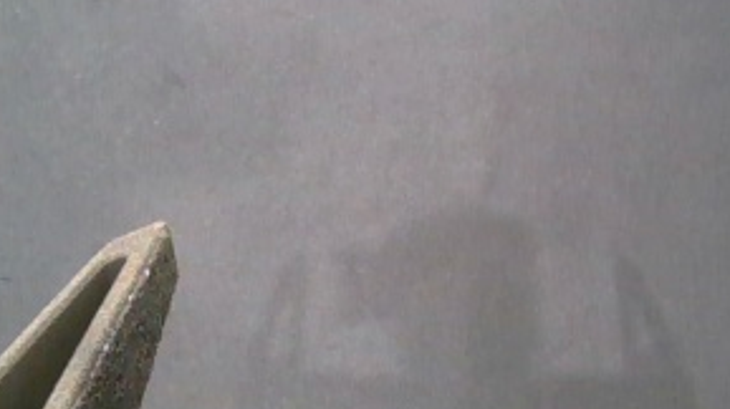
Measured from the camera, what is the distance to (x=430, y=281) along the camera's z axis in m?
0.25

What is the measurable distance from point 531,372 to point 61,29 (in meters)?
0.20

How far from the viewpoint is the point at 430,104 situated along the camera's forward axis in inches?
10.90

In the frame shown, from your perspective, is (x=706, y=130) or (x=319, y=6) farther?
(x=319, y=6)

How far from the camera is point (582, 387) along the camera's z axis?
22.8 cm

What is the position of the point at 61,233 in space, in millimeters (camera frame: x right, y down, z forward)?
(-94, 10, 262)

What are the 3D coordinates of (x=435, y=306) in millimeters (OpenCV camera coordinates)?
(21, 31, 243)

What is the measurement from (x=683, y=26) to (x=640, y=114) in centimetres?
4.1

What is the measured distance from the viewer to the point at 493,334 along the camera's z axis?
23.7cm

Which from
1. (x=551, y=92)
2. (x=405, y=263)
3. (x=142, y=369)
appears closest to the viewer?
(x=142, y=369)

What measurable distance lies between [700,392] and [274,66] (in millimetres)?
173

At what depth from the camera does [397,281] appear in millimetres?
247

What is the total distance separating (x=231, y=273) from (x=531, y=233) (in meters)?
0.09

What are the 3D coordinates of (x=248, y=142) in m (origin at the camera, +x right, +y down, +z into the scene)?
(-0.037, -0.020, 0.274)

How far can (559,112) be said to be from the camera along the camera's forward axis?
0.896 ft

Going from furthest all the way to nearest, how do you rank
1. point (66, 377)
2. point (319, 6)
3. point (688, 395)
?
point (319, 6) → point (688, 395) → point (66, 377)

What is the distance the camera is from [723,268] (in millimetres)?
243

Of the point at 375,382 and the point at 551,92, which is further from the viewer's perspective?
the point at 551,92

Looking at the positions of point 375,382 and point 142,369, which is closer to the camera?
point 142,369

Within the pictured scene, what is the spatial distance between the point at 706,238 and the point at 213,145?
0.523 feet

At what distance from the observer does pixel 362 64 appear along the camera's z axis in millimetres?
286

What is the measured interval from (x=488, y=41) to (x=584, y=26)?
0.112 ft

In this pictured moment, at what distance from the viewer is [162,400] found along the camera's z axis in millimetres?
234
